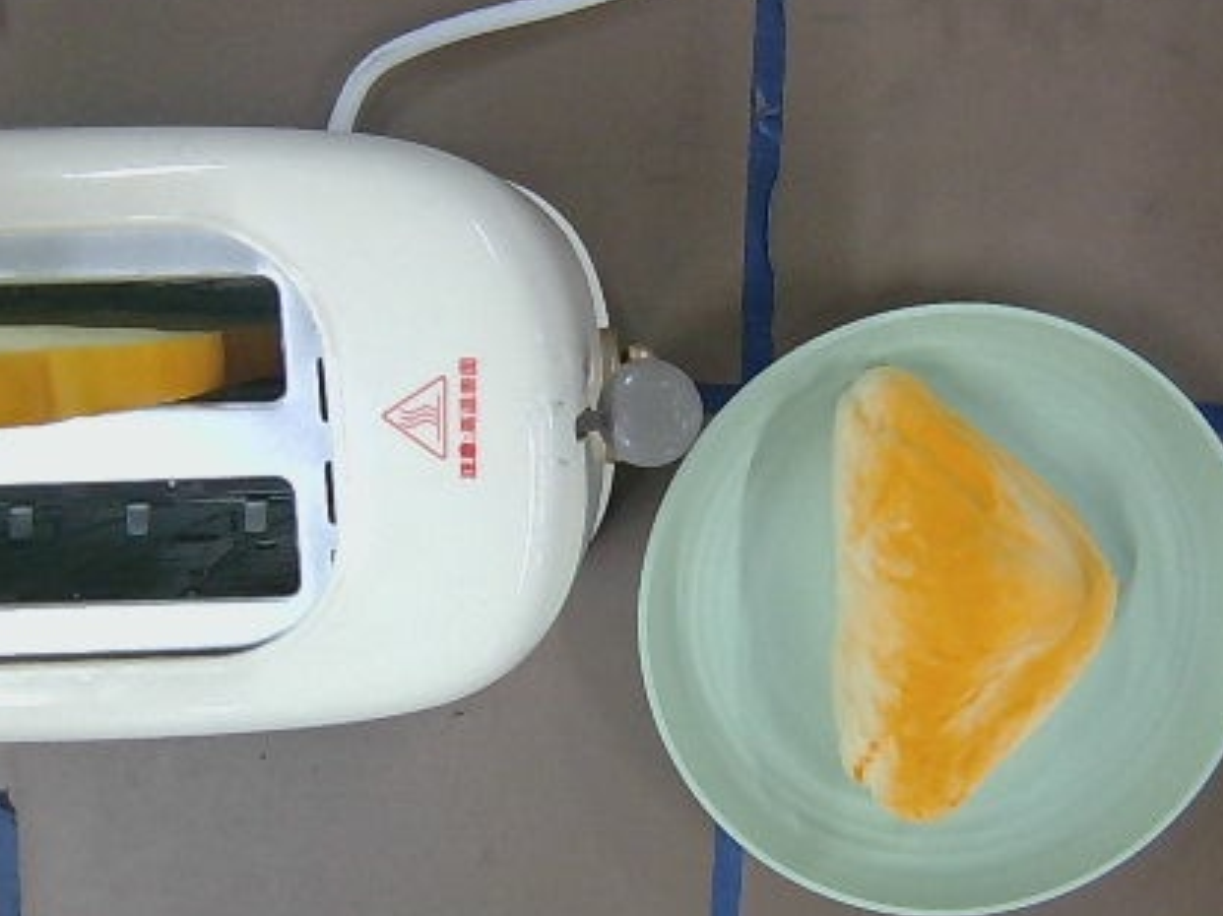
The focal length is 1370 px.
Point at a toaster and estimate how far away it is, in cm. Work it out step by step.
Pixel: (332, 539)
Edge pixels: (181, 131), (181, 734)
Span in pixels = 734 - 131 = 603 px
Physical span ~ 12.7 cm
Distance from the camera = focal length * physical span / span in pixels = 1370 * 12.7 / 603 = 28.9 cm
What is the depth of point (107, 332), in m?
0.278
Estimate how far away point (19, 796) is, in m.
0.463
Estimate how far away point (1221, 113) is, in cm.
43.3
